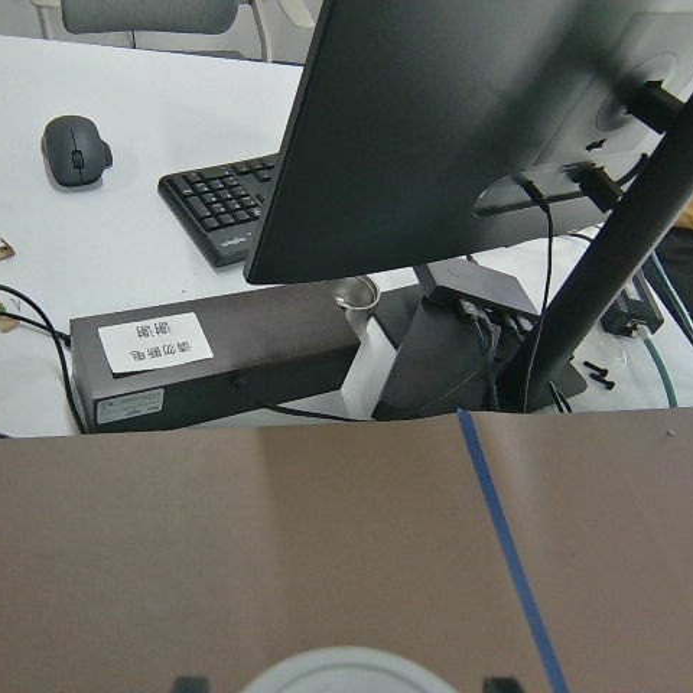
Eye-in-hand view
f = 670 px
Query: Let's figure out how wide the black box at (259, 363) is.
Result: 10.1 centimeters
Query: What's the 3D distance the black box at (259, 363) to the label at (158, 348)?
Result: 8.0 centimeters
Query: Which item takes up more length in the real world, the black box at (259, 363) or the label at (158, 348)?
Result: the black box
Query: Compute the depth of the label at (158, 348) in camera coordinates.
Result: 52.2 centimeters
